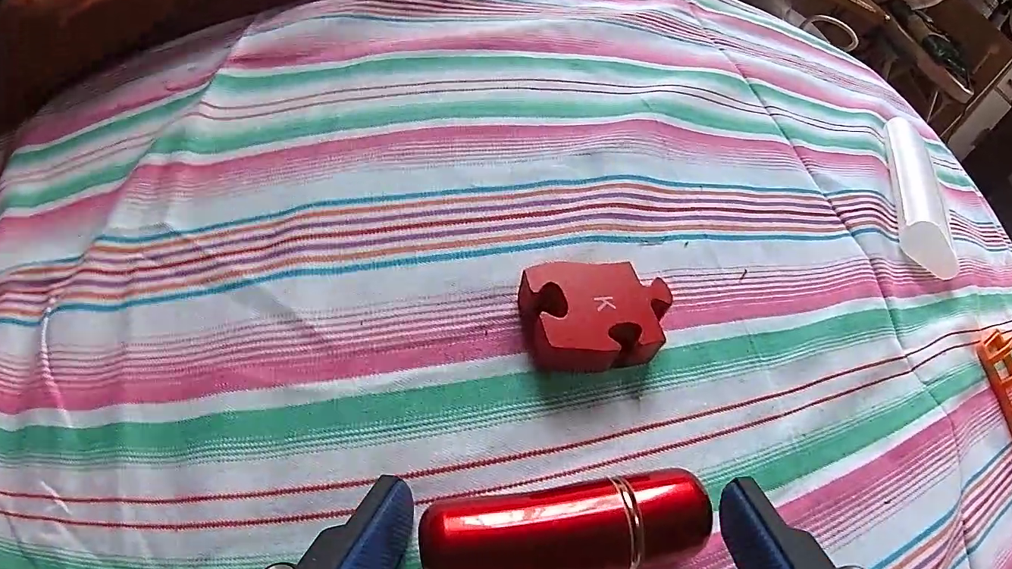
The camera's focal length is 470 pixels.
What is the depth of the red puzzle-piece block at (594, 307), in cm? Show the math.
True span ~ 3.5 cm
Edges: (593, 372), (596, 263)
Span in pixels = sqrt((596 - 593)**2 + (372 - 263)**2) = 109 px
Depth = focal length * true span / span in pixels = 470 * 3.5 / 109 = 15.1 cm
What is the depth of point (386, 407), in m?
0.127
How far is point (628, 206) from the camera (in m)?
0.181
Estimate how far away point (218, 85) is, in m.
0.159
